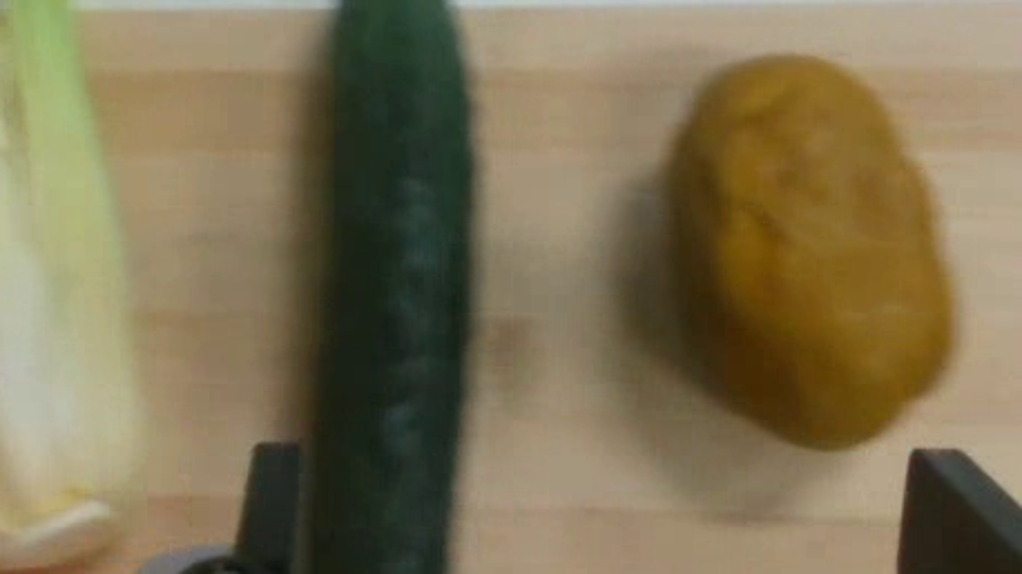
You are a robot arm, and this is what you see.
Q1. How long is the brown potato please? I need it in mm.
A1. Approx. 92 mm.

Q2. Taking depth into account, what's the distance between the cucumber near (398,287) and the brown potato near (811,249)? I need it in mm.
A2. Approx. 92 mm.

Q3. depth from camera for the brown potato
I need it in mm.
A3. Approx. 292 mm.

